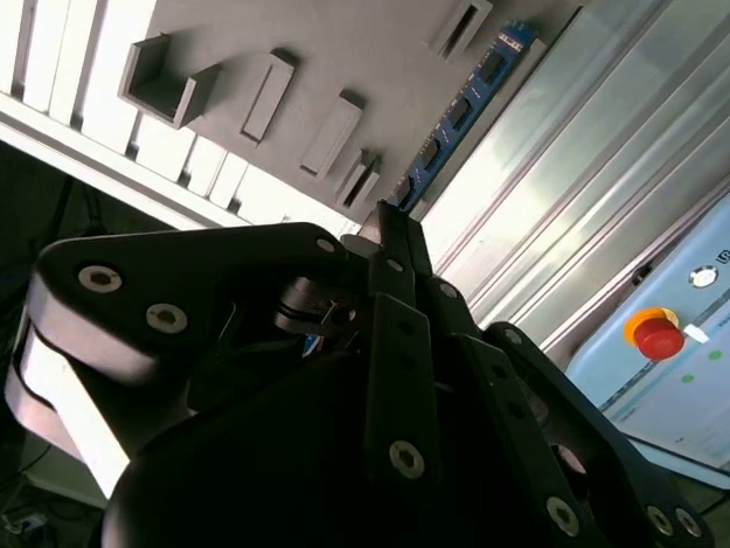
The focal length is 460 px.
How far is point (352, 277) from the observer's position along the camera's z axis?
114mm

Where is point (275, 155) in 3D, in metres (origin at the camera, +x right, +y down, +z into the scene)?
(-0.060, -0.079, 0.309)

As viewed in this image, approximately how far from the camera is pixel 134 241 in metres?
0.082

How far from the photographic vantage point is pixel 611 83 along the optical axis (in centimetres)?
27.7

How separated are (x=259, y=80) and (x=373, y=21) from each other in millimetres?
74

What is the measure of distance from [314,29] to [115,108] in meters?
0.147

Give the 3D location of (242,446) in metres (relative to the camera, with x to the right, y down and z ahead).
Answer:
(-0.017, 0.024, 0.063)

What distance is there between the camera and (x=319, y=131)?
0.952ft

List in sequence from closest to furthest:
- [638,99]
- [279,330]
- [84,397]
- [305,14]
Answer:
[84,397] → [279,330] → [305,14] → [638,99]

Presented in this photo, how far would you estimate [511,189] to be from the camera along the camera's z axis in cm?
31.8

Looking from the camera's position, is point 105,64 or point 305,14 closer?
point 305,14

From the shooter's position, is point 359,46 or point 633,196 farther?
point 633,196

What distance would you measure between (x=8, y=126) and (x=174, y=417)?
1.152 feet

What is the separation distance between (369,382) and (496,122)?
259 millimetres

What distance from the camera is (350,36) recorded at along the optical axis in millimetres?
266

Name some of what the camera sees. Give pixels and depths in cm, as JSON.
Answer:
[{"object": "pale box", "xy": [678, 389], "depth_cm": 36.8}, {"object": "grey plate", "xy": [340, 39], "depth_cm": 26.7}, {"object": "red button", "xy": [658, 338], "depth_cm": 31.4}]

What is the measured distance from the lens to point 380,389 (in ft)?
0.246

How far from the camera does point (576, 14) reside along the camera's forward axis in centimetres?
25.8
